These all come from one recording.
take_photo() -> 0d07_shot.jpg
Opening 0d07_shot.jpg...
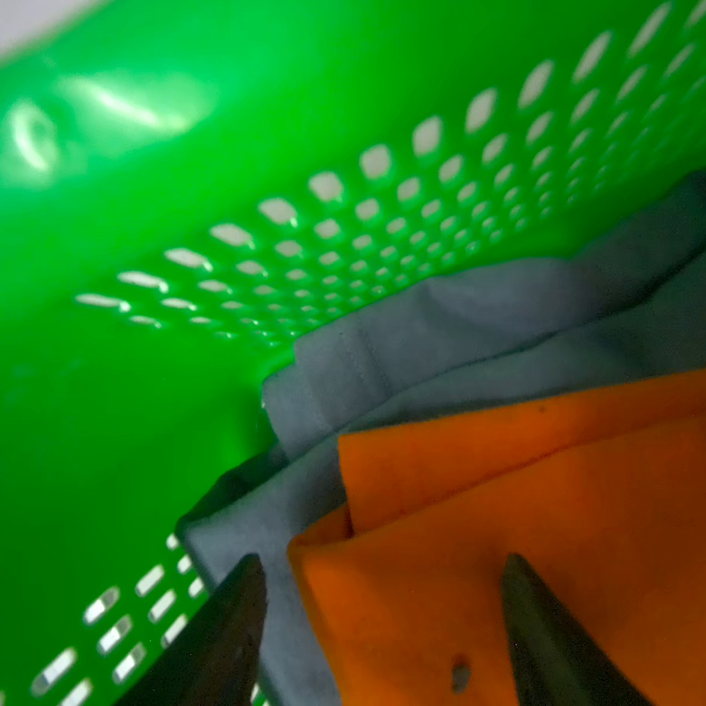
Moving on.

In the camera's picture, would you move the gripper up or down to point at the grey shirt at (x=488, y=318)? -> Up, as the camera sees it.
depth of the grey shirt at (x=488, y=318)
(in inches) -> 4.9 inches.
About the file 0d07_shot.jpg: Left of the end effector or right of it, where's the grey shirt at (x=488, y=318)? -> For the grey shirt at (x=488, y=318), it's right.
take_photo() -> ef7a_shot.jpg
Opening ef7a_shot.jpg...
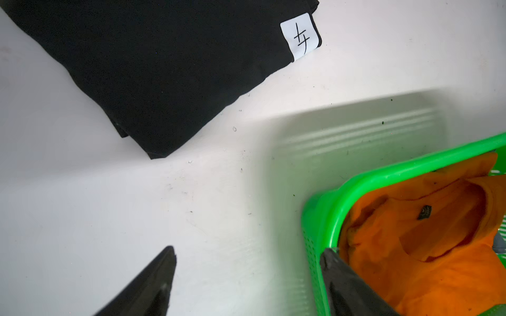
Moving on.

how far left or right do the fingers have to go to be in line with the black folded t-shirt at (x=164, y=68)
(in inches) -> Should be 3.6 inches left.
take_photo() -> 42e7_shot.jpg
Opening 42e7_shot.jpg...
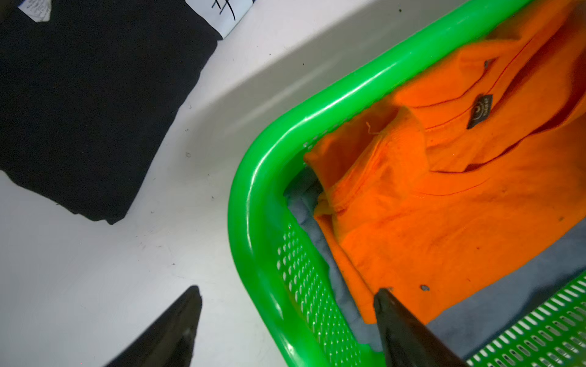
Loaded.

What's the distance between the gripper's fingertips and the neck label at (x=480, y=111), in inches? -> approx 7.7 inches
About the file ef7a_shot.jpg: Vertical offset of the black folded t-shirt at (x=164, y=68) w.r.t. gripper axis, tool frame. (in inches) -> Jog 3.2 inches up.
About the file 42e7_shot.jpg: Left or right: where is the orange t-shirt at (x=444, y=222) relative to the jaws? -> Should be right.
